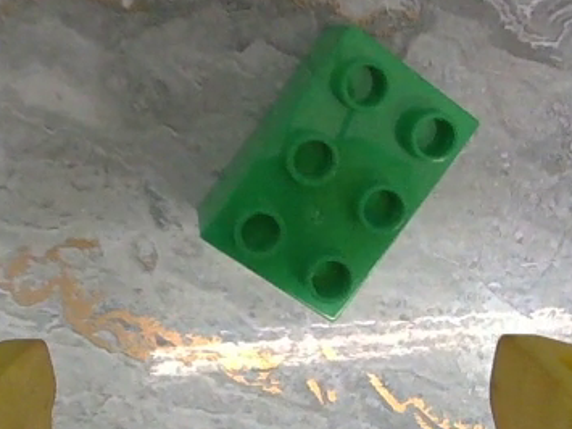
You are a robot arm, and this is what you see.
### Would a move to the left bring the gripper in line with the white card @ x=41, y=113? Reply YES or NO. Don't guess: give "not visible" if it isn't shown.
not visible

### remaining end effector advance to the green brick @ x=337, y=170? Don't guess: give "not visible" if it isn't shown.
I'd say 0.033 m.

